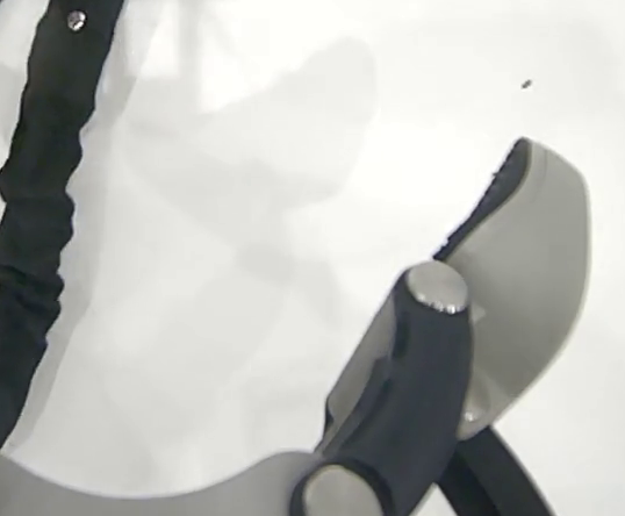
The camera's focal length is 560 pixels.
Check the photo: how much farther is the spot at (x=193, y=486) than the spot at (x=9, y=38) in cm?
10.2 cm
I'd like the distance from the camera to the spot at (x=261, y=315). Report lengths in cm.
23.8 cm
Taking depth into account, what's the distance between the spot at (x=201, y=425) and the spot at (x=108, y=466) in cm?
4.7 cm
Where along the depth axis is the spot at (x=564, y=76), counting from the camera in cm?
21.7 cm
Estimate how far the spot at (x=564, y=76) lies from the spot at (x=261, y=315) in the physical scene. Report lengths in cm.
14.4 cm
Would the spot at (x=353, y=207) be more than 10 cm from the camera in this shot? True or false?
true
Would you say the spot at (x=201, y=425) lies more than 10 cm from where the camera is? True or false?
true
